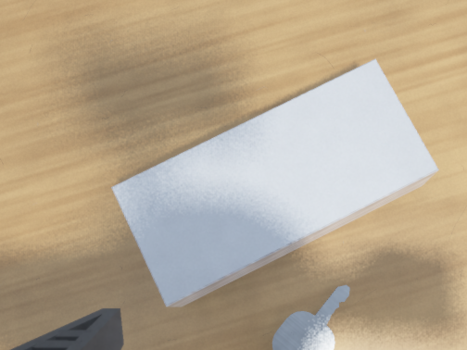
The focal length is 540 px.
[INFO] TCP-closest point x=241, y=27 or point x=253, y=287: point x=253, y=287
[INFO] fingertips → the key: 8.3 centimetres
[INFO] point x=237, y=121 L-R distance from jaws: 2.9 centimetres to the left
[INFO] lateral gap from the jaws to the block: 1.1 centimetres to the left
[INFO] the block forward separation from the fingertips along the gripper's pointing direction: 7.5 centimetres
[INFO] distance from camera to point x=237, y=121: 24.6 centimetres
